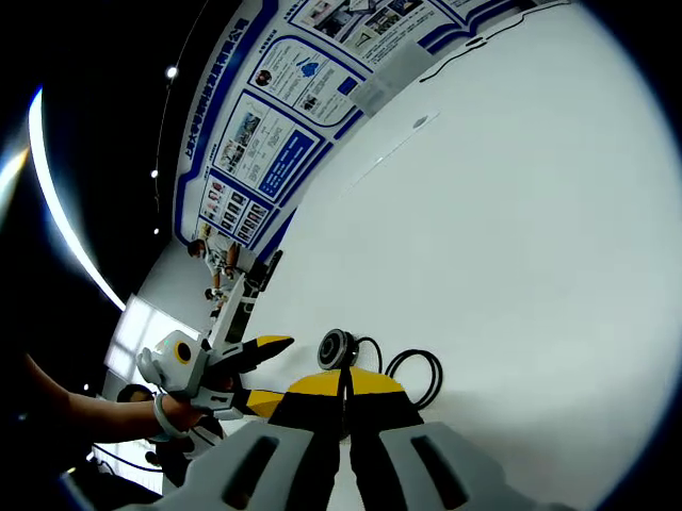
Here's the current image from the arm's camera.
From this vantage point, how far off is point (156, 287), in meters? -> That's 3.368 meters.
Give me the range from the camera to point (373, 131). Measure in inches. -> 25.7 inches, roughly.
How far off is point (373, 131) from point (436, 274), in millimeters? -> Close to 658 millimeters.
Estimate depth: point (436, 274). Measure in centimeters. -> 16.7 centimeters from the camera.
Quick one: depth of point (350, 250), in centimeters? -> Close to 31.9 centimeters.
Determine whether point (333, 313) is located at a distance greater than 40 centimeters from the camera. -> Nope.
